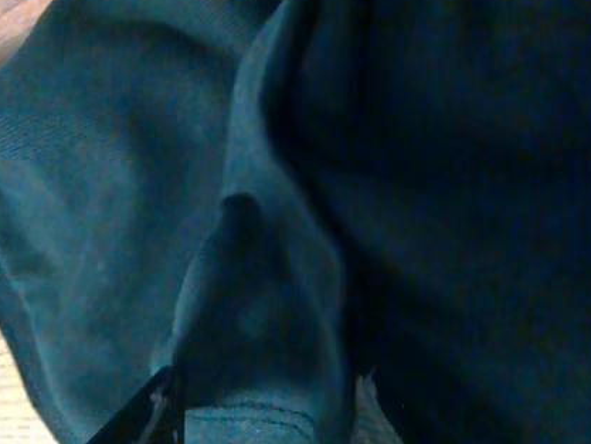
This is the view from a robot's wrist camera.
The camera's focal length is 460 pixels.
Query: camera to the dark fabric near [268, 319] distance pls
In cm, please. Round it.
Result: It's 9 centimeters away.
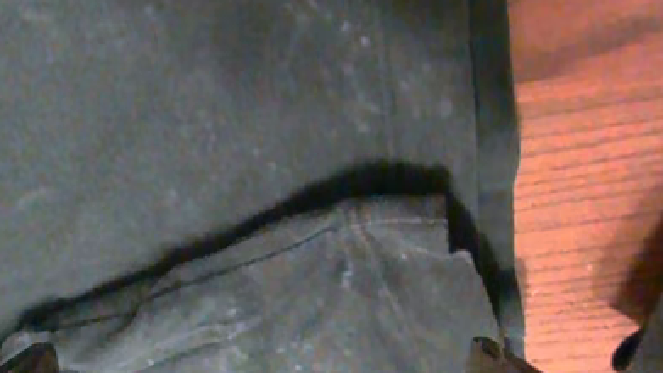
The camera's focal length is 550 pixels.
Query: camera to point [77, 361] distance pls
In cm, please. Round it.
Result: It's 17 centimeters away.
